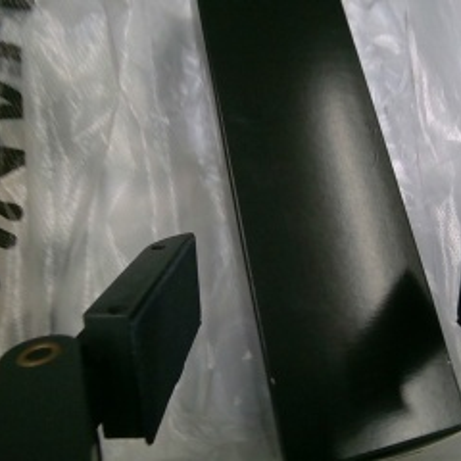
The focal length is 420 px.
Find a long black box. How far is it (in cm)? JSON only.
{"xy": [321, 221], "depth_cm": 11.6}
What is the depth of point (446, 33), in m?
0.199
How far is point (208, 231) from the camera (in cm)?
15.2
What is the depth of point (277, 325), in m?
0.107
